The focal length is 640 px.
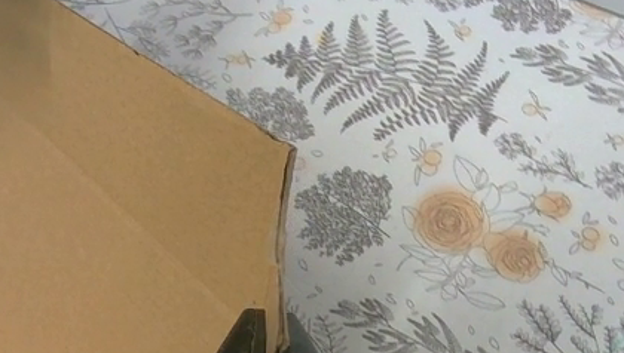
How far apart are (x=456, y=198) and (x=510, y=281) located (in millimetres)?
58

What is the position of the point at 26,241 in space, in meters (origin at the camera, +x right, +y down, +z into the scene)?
(-0.115, 0.026, 0.250)

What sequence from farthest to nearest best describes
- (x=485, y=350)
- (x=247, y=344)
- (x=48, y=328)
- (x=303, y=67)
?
1. (x=303, y=67)
2. (x=485, y=350)
3. (x=48, y=328)
4. (x=247, y=344)

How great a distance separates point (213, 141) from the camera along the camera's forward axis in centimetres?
15.9

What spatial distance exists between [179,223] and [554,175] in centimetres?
26.5

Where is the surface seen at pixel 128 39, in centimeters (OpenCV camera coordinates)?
(-13.5, -10.0, 47.6)

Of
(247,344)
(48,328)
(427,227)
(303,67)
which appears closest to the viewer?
(247,344)

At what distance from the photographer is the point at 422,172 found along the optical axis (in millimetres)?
389

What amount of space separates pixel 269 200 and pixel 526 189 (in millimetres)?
261

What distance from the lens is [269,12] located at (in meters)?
0.471

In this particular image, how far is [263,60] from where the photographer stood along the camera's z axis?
1.475 ft

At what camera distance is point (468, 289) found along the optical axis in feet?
1.142

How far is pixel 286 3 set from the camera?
0.474m

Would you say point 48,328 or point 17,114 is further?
point 48,328

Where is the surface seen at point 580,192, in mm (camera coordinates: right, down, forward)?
(150, 10, 371)

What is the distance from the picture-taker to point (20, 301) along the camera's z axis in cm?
26.5

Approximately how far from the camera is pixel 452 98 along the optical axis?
1.356ft

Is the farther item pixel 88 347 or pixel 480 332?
pixel 480 332

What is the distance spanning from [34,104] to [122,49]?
0.062m

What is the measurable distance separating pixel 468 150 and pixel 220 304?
9.99 inches

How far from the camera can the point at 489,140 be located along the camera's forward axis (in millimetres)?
395

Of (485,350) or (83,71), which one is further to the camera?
(485,350)

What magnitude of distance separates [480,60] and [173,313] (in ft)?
0.990
